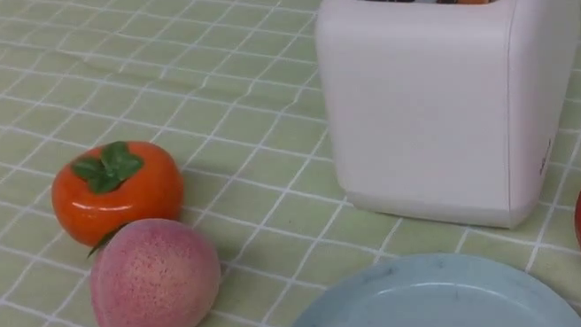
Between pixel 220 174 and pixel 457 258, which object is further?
pixel 220 174

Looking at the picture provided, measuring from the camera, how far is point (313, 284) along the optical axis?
52.8cm

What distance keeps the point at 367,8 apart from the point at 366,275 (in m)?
0.163

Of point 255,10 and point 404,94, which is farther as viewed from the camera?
point 255,10

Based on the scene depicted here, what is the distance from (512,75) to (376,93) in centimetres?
8.1

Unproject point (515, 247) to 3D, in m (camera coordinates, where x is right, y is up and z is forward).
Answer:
(0.145, -0.054, 0.509)

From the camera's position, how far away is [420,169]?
49.1cm

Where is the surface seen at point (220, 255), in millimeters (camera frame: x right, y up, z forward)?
(-50, -65, 571)

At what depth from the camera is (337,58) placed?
0.464 m

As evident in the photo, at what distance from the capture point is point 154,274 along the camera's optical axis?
480 millimetres

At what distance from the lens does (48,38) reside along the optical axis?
2.941 feet

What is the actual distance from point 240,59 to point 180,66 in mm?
61

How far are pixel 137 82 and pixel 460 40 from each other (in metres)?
0.425

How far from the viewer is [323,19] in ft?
1.520

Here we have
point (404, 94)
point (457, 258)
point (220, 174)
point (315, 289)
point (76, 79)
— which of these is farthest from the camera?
point (76, 79)

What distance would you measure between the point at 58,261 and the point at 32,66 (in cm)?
31.7

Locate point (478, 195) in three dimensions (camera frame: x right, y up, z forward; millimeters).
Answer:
(115, -19, 484)

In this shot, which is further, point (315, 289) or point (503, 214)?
point (315, 289)

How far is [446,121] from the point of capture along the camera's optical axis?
45.9 cm

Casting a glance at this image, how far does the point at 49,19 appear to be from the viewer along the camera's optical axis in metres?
0.932

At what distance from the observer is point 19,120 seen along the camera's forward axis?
30.65 inches

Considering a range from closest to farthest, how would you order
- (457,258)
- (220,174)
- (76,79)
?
(457,258) → (220,174) → (76,79)

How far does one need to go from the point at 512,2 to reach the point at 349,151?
14.1cm
